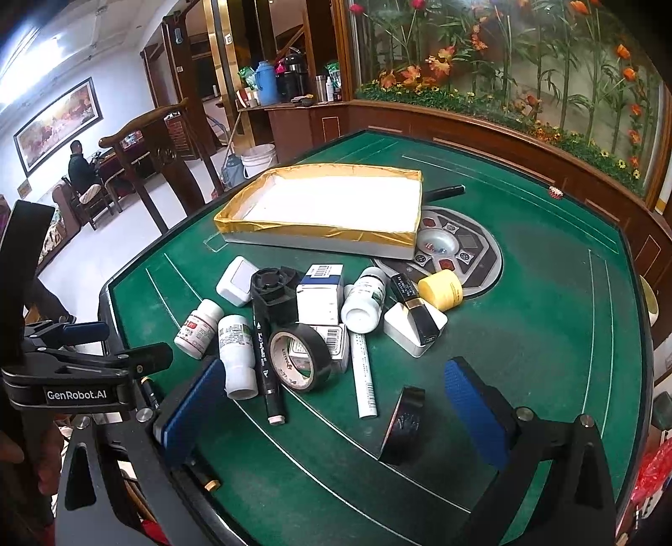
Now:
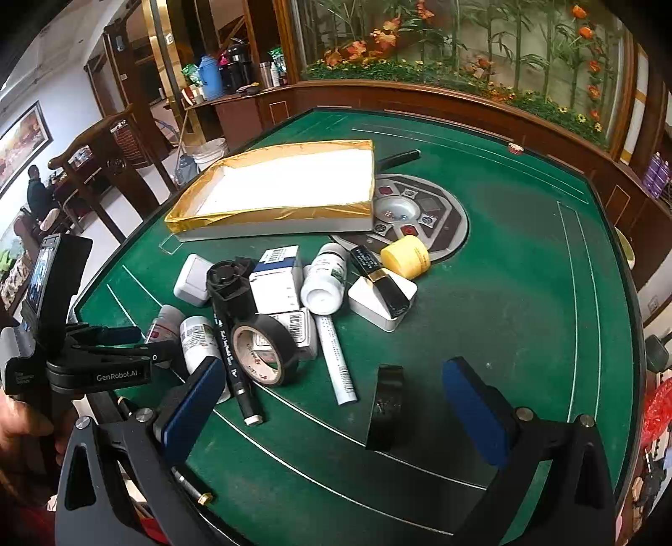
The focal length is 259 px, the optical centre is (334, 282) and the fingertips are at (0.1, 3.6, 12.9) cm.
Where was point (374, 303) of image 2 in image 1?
[406, 329]
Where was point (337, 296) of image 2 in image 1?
[375, 317]
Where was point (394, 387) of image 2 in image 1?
[415, 407]
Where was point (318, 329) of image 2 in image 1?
[351, 346]
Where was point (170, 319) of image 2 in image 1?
[209, 313]
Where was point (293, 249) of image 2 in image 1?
[338, 268]
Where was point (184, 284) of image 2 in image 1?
[228, 283]
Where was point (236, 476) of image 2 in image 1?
[247, 468]
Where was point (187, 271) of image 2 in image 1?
[233, 272]
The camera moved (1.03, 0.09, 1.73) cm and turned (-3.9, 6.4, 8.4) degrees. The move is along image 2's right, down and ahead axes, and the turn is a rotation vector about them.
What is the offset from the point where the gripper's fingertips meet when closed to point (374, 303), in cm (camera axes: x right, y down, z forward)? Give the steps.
Same point in image 1: (406, 329)
Lens distortion: small
Corrected for the turn = (406, 329) rotated by (3.9, -6.4, -8.4) degrees = (380, 302)
Shift in x = 380 − 374 = 6 px, too small to triangulate
Estimated depth ≈ 21.6 cm
Right of the camera = (x − centre x) × depth / focal length = (374 − 334) × 21.6 / 259 = 3.3 cm
Down from the camera = (y − centre y) × depth / focal length = (303 − 282) × 21.6 / 259 = 1.8 cm
Offset = (right, down, depth) − fingertips = (3.3, 1.8, 21.6) − (0.1, 3.6, 12.9) = (3.2, -1.8, 8.7) cm
Is that point where the fingertips would close? no
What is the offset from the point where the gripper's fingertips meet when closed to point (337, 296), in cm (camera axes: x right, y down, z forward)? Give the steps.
Same point in image 1: (375, 317)
Lens distortion: small
Corrected for the turn = (375, 317) rotated by (3.9, -6.4, -8.4) degrees = (349, 295)
Shift in x = 349 − 337 = 12 px
Pixels from centre = 349 − 334 = 15 px
Depth = (focal length × move right − pixels from centre × move ahead) / shift = (259 × 1.03 − 15 × 1.73) / 12 = (266.77 − 25.95) / 12 = 240.82 / 12 = 20.1 cm
Right of the camera = (x − centre x) × depth / focal length = (337 − 334) × 20.1 / 259 = 0.2 cm
Down from the camera = (y − centre y) × depth / focal length = (296 − 282) × 20.1 / 259 = 1.1 cm
Offset = (right, down, depth) − fingertips = (0.2, 1.1, 20.1) − (0.1, 3.6, 12.9) = (0.1, -2.5, 7.2) cm
Is that point where the fingertips would close? no
